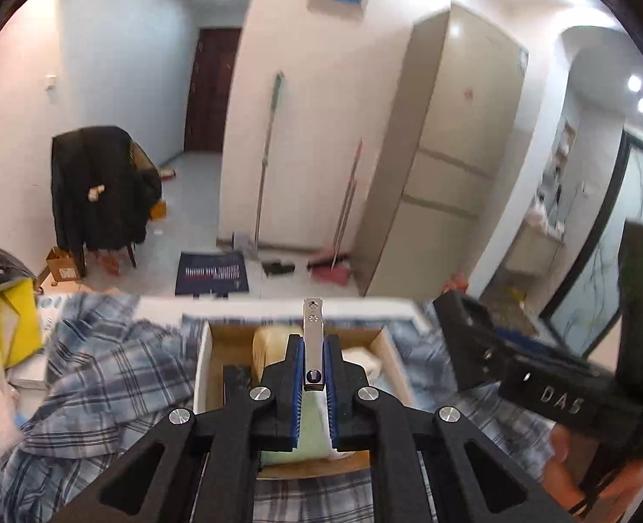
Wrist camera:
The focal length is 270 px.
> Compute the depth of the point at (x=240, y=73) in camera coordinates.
116cm.
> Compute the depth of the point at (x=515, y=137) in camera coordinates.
120cm.
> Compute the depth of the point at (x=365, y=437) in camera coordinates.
6cm.
